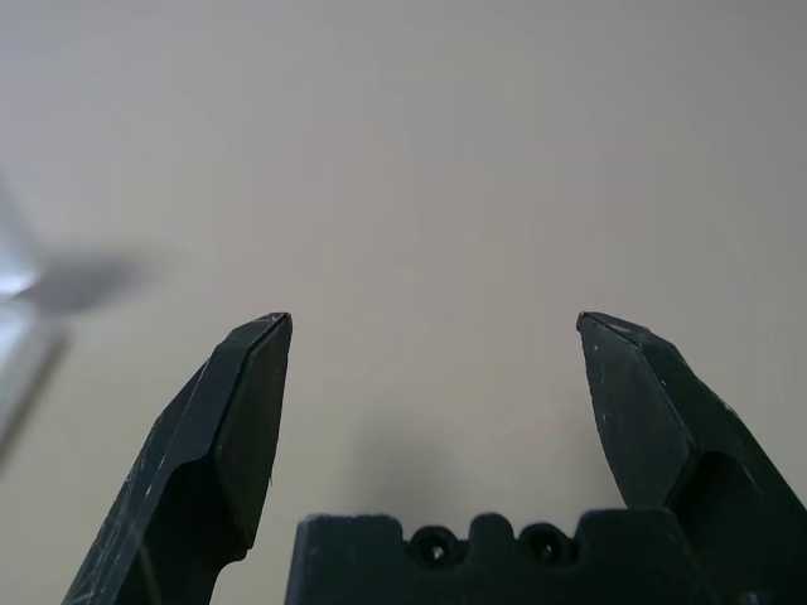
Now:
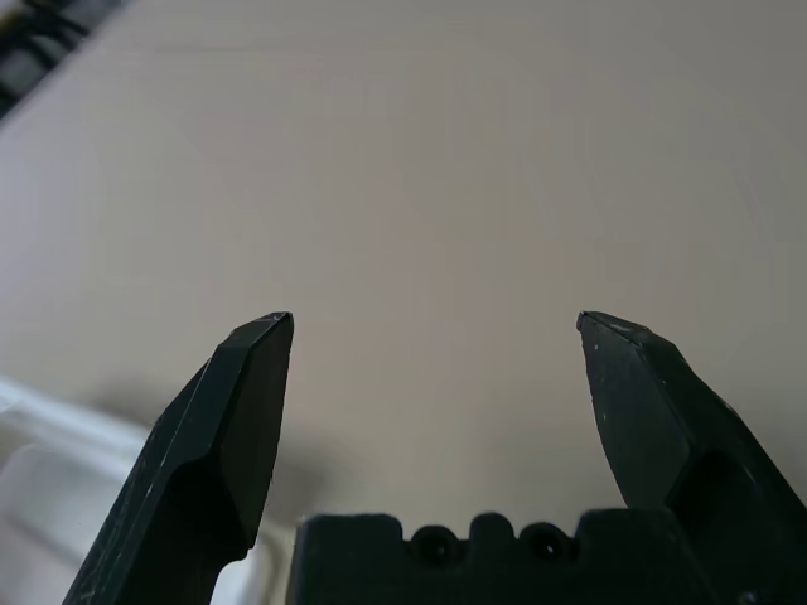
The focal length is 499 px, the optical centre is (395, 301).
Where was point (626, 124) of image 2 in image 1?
[446, 126]
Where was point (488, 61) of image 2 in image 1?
[331, 53]
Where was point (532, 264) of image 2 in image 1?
[317, 234]
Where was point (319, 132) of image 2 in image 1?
[127, 79]
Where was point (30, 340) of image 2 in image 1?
out of view
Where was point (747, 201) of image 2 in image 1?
[541, 207]
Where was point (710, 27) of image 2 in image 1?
[535, 69]
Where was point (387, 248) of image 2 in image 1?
[158, 198]
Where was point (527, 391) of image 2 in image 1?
hidden
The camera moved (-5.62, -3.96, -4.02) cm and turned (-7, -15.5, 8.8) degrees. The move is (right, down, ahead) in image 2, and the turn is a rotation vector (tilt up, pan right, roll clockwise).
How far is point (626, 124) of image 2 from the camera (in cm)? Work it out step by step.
Match in image 1: (446, 126)
Lens distortion: small
Corrected for the turn = (446, 126) rotated by (7, 15.5, -8.8) degrees = (560, 23)
Disparity in y = 23 - 124 = -101 px
Pixels from centre = 23 - 301 = -278 px
Depth = (focal length · move down - pixels from centre · move ahead) / disparity = (499 · (-3.96) - (-278) · (-4.02)) / (-101) = (-1976.04 - 1117.56) / (-101) = -3093.6 / (-101) = 30.6 cm
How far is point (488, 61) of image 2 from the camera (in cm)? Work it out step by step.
Match in image 1: (331, 53)
Lens distortion: small
Corrected for the turn = (331, 53) rotated by (7, 15.5, -8.8) degrees = (422, -22)
Disparity in y = -22 - 61 = -83 px
Pixels from centre = -22 - 301 = -323 px
Depth = (focal length · move down - pixels from centre · move ahead) / disparity = (499 · (-3.96) - (-323) · (-4.02)) / (-83) = (-1976.04 - 1298.46) / (-83) = -3274.5 / (-83) = 39.5 cm
